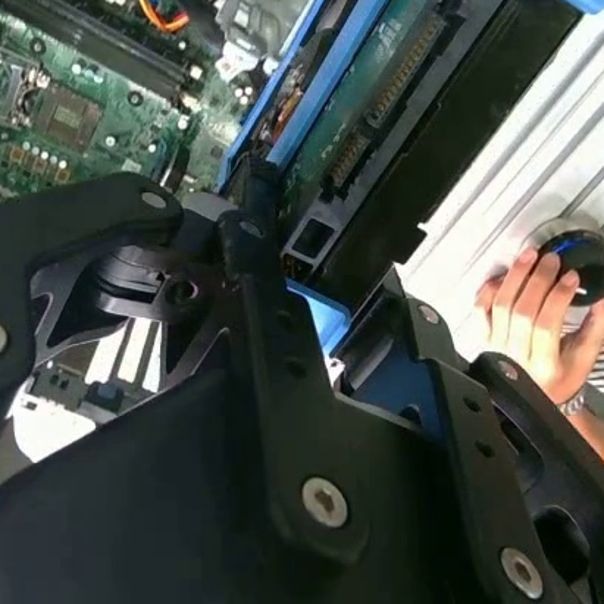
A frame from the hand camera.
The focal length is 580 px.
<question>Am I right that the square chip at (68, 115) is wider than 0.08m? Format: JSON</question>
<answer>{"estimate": false}</answer>
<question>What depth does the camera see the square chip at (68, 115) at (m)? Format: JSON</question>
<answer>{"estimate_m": 0.432}</answer>
